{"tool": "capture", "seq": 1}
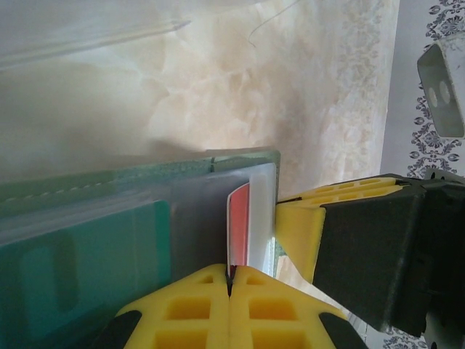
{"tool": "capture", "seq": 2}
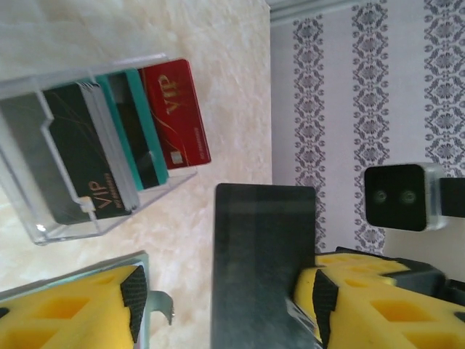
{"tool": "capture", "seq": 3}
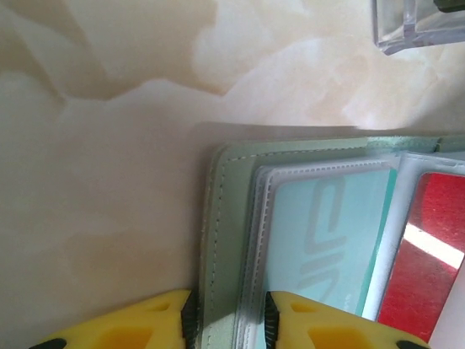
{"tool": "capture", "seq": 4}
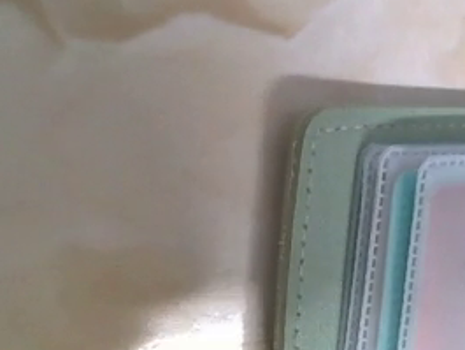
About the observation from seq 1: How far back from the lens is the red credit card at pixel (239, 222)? Estimated at 113 millimeters.
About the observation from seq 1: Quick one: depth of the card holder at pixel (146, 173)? It's about 86 millimeters away.
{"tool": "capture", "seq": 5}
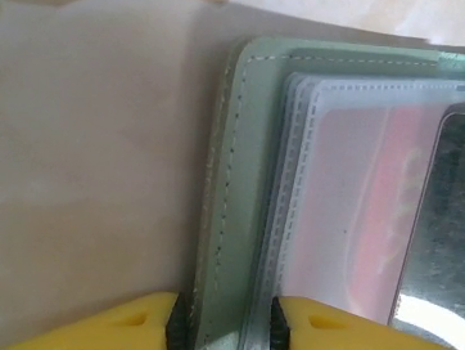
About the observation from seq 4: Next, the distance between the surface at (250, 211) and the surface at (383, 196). Close to 22 millimeters.
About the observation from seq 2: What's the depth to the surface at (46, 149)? Looks like 182 millimeters.
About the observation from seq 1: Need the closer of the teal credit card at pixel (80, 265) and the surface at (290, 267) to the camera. The teal credit card at pixel (80, 265), I think.
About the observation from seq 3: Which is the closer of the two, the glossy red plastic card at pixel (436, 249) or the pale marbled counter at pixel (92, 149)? The pale marbled counter is closest.
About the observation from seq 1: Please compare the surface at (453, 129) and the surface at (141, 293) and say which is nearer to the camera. I'd say the surface at (141, 293).
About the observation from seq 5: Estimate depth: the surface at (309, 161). Around 91 millimeters.
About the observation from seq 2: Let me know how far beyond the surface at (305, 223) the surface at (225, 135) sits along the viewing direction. 319 millimeters behind.
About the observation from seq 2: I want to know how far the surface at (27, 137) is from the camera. Its depth is about 179 millimeters.
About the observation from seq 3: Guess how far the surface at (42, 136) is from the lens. It's about 61 millimeters away.
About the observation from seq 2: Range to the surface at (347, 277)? Maybe 82 millimeters.
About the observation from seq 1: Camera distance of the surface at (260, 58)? Close to 132 millimeters.
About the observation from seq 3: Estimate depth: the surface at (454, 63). Roughly 130 millimeters from the viewpoint.
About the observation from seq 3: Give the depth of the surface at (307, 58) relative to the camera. It's 89 millimeters away.
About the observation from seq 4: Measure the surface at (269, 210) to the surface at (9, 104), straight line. About 43 millimeters.
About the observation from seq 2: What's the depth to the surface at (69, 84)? It's 162 millimeters away.
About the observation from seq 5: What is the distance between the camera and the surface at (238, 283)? Somewhere near 95 millimeters.
